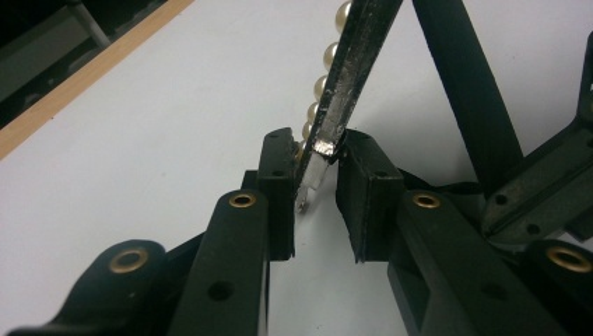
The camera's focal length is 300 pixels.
<question>What is the depth value of the black hair clip seen at 350,69? Give it in millimeters. A rough figure will do.</question>
<answer>82mm</answer>
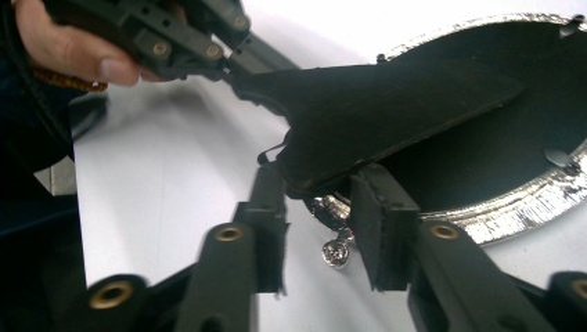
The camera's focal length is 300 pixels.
<question>What is the depth value of the small silver fitting seen at 335,252? Give it in millimeters. A rough figure will do.</question>
<answer>130mm</answer>
